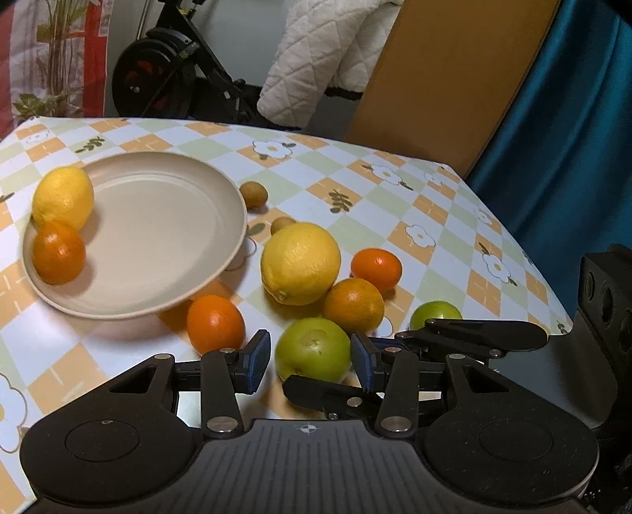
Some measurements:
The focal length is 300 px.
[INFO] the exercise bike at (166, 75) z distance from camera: 0.851 metres
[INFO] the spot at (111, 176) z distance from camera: 0.234 metres
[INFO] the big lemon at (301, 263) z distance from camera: 0.193 metres
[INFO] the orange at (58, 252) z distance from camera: 0.144 metres
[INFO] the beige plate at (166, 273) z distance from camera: 0.200 metres
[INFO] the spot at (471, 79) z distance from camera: 0.469 metres
